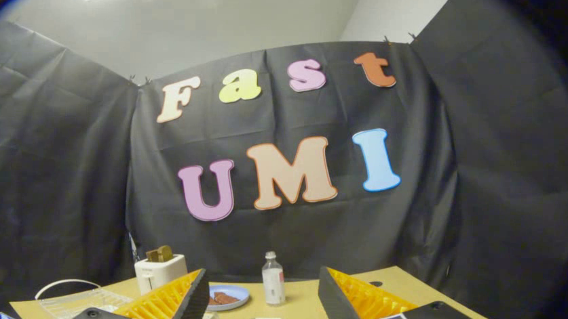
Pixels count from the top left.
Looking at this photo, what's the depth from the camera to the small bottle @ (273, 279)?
20.7 inches
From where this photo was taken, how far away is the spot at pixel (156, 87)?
49.7 inches
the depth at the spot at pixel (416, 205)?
31.3 inches
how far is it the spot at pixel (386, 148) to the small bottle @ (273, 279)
30.2 inches
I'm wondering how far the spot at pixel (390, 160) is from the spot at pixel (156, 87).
58.3 inches
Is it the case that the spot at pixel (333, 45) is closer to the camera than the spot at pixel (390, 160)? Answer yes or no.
no
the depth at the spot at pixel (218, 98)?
47.1 inches
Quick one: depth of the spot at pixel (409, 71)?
39.3 inches
